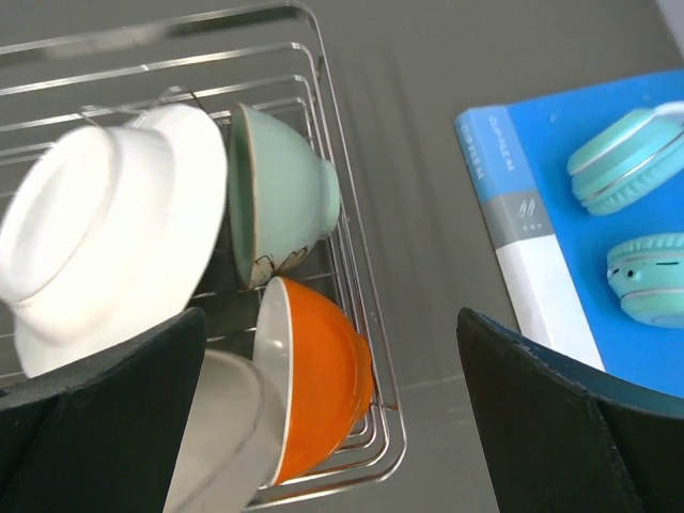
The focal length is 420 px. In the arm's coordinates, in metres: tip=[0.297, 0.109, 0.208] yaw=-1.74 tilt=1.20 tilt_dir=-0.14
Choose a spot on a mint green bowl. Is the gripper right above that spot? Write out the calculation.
Mint green bowl: pixel (283, 189)
Going straight down, the gripper lands at: (340, 344)
Gap right in the picture ~ -0.032 m
Gap up in the picture ~ 0.086 m
Picture right, in the arm's axes = (cos(yaw), sin(yaw)) = (cos(-1.74), sin(-1.74)) = (-0.168, -0.986)
Picture up, in the arm's axes = (-sin(yaw), cos(yaw)) = (0.986, -0.168)
Move = gap right * picture right + gap up * picture up = -0.032 * (-0.168, -0.986) + 0.086 * (0.986, -0.168) = (0.090, 0.017) m
New position = tip + move = (0.297, 0.109) + (0.090, 0.017) = (0.387, 0.126) m
Distance to move = sqrt(0.090**2 + 0.017**2) = 0.092 m
Lined up (within 0.02 m)? 0.092 >= 0.02, so no
